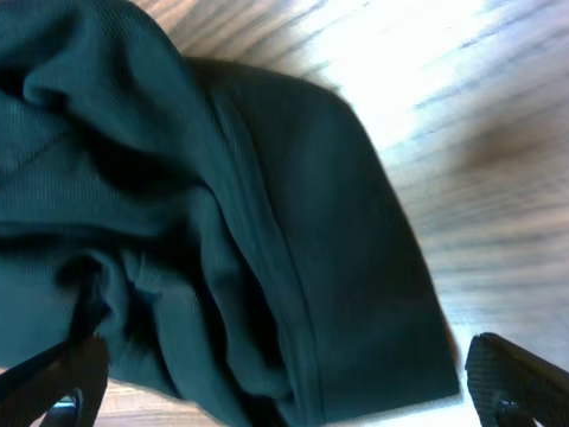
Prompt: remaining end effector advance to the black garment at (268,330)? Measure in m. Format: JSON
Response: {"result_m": 0.055}

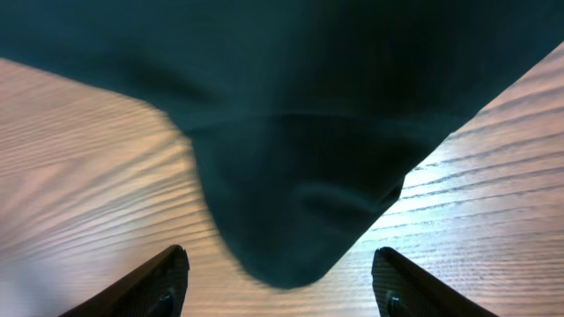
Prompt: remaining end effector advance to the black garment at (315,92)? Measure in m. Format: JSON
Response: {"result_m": 0.075}

